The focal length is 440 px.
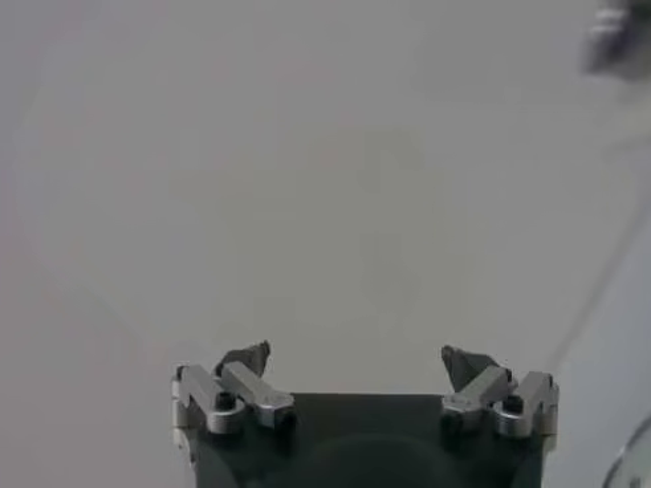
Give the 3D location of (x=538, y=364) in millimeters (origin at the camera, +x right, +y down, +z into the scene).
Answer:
(304, 170, 606)

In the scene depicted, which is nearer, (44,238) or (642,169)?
(642,169)

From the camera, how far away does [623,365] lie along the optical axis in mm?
430

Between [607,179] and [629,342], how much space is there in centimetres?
24.6

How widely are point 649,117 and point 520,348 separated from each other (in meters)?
0.336

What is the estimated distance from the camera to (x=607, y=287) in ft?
1.652

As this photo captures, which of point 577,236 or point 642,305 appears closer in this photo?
point 642,305

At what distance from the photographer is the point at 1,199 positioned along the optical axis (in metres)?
0.537

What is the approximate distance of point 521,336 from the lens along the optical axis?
0.595 metres

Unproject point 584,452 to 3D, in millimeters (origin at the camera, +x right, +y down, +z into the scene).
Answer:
(276, 222, 450)

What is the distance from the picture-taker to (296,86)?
54.3 cm

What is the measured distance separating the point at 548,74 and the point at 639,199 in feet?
0.644

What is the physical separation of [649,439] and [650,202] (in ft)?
0.827

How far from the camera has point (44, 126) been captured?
0.533 m

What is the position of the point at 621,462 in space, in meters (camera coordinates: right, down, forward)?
(0.269, 0.198, 0.383)

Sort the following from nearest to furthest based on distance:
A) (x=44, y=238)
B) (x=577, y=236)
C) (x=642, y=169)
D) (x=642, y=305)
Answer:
1. (x=642, y=305)
2. (x=642, y=169)
3. (x=44, y=238)
4. (x=577, y=236)

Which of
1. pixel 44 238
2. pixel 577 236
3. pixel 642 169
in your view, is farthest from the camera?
pixel 577 236

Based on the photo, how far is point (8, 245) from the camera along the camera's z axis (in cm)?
54.1

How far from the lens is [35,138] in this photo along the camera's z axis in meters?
0.533

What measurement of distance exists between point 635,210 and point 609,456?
0.896 feet

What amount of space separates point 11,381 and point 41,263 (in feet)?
0.512

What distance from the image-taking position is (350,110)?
54.8 cm

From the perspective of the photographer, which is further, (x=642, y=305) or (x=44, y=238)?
(x=44, y=238)
